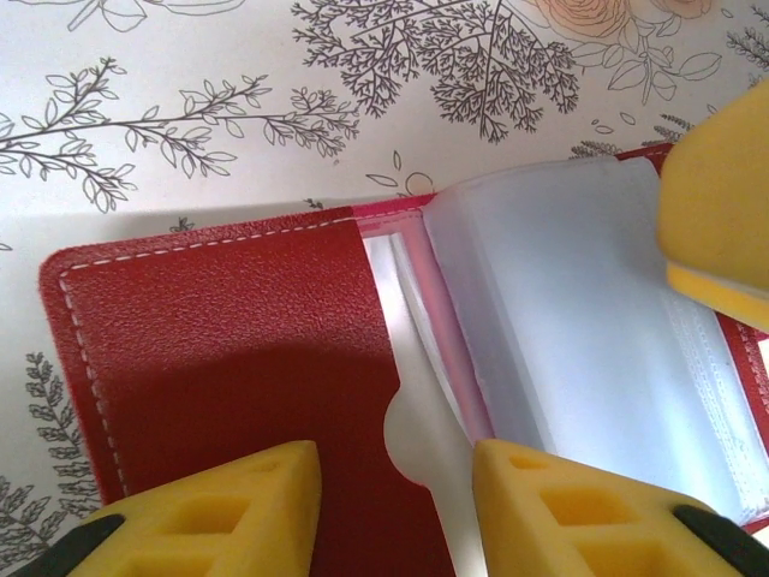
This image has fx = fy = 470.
### sideways + vertical offset from gripper axis to the wallet
A: 3.6 centimeters left; 2.2 centimeters down B: 3.6 centimeters right; 2.2 centimeters down C: 3.6 centimeters right; 2.2 centimeters up D: 3.6 centimeters left; 2.2 centimeters up
D

### What distance separates the wallet from the camera?
A: 9.1 centimeters B: 4.2 centimeters
A

